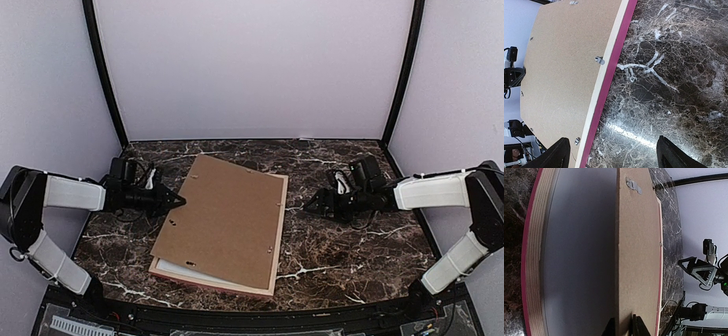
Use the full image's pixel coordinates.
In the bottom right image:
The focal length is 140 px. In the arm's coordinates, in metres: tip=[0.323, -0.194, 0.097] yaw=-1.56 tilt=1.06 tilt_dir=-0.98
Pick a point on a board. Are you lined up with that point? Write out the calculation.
Board: at (637, 254)
Spot straight below the gripper: (564, 301)
Gap right in the image ≈ 0.017 m
Gap up in the image ≈ 0.052 m
Image right, in the arm's axes = (cos(yaw), sin(yaw)) = (cos(-1.56), sin(-1.56)) = (0.011, -1.000)
Image up, in the arm's axes = (-sin(yaw), cos(yaw)) = (1.000, 0.011)
Move = gap right × image right + gap up × image up = 0.017 × (0.011, -1.000) + 0.052 × (1.000, 0.011) = (0.052, -0.016) m
New position = tip + move = (0.323, -0.194) + (0.052, -0.016) = (0.375, -0.210) m
Distance to move = √(0.052² + (-0.016)²) = 0.054 m
Lined up (within 0.02 m)? 0.054 ≥ 0.02, so no
